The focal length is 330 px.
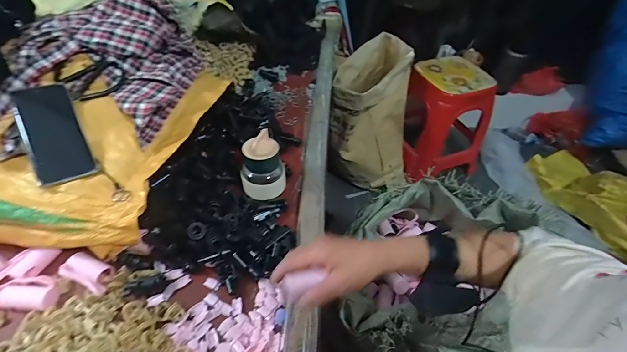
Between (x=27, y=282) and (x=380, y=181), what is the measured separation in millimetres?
1197

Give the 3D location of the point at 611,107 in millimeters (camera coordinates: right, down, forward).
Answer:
(1248, -289, 1364)

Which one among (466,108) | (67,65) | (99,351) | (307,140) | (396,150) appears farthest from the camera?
(396,150)

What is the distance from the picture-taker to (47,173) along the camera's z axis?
0.465 meters

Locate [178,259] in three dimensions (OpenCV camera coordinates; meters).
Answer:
(-0.211, 0.130, 0.508)

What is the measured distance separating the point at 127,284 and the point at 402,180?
120.9cm

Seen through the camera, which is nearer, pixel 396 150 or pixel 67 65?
pixel 67 65

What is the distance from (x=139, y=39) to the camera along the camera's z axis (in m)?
0.598

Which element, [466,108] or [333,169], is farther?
[333,169]

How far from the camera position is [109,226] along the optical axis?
0.462 metres

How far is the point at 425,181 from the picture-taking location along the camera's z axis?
71.8 centimetres

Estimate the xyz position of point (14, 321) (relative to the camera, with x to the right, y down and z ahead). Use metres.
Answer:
(-0.420, 0.204, 0.456)

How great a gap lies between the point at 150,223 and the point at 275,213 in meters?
0.201

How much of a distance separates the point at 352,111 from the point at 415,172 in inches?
20.51

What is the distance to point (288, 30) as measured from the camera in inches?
39.47

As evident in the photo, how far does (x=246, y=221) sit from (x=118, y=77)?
0.351 meters

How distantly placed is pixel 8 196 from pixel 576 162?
2.055 m

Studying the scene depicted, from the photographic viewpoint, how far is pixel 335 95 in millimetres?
1135

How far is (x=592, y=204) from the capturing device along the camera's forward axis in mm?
1224

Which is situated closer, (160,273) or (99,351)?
(99,351)

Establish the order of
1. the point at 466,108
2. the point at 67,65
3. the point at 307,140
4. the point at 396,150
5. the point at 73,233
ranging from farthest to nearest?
the point at 396,150 > the point at 466,108 > the point at 307,140 > the point at 67,65 > the point at 73,233

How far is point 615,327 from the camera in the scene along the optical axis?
20.6cm

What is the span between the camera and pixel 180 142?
1.806 ft
